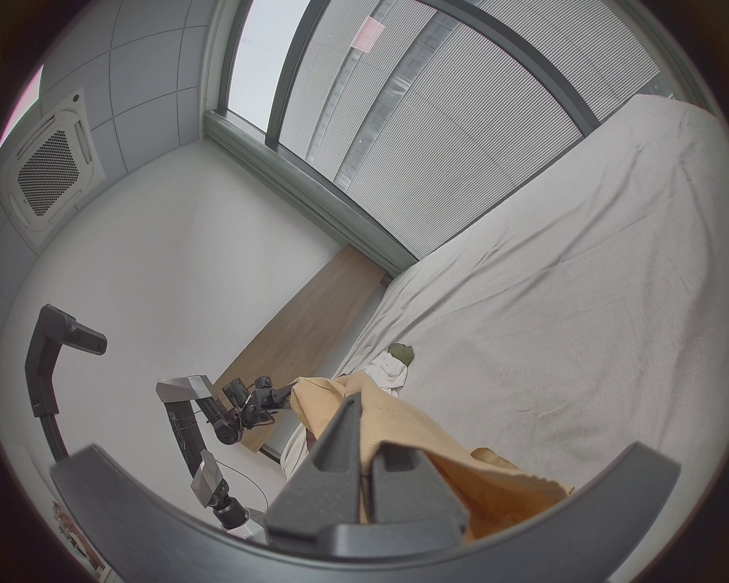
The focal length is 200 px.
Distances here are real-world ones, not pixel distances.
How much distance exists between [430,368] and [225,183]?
6.467 ft

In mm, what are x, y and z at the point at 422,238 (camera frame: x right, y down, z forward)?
(415, -380, 1351)

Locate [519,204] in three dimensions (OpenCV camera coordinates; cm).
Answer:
(64.0, -36.2, 63.8)

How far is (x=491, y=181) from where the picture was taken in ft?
2.868

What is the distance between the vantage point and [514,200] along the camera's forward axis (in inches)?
27.57

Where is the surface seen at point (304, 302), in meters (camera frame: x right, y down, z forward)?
(-0.378, 0.064, 1.223)

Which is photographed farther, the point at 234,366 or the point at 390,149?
the point at 390,149

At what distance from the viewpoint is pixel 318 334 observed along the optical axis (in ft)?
3.838

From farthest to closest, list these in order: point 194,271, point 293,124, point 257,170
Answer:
point 257,170 → point 293,124 → point 194,271

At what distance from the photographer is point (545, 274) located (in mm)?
338

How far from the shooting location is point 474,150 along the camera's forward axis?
2.704 ft

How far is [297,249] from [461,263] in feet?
3.764

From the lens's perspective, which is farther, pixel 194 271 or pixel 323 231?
pixel 323 231

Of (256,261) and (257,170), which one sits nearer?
(256,261)

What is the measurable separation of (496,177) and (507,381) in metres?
1.066

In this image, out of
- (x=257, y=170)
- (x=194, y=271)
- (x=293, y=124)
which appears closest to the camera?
(x=194, y=271)

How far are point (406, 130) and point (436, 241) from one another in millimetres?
739

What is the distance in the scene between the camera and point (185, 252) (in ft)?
3.384

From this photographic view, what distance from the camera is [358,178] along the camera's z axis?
4.273ft

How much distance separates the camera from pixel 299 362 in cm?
105.8

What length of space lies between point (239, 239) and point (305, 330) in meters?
0.821

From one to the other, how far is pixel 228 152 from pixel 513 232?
2.391 metres

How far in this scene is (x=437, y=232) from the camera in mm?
1261
